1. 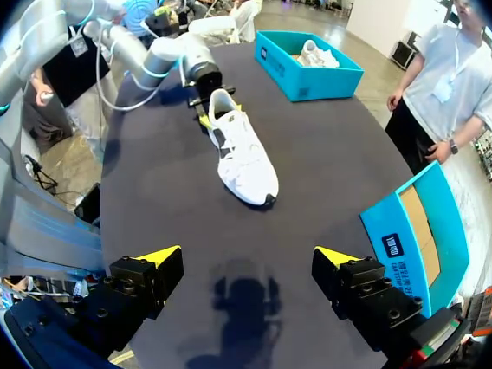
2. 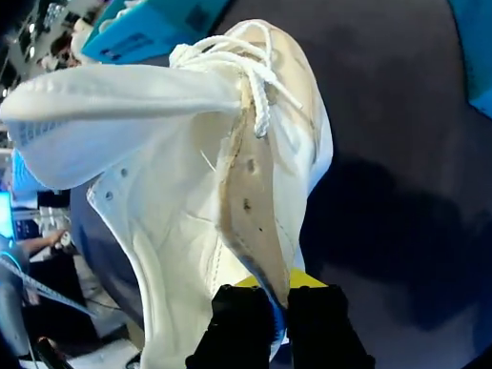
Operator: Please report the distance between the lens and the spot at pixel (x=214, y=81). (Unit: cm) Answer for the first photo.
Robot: 42.2 cm
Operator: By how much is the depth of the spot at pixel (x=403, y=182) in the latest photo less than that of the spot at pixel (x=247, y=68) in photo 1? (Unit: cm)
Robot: 48.4 cm
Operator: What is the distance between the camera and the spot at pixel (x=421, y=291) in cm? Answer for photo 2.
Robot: 14.5 cm
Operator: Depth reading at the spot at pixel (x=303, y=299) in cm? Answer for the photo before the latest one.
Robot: 31.1 cm
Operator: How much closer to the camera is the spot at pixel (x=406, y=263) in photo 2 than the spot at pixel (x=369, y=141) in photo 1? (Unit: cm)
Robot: 33.7 cm
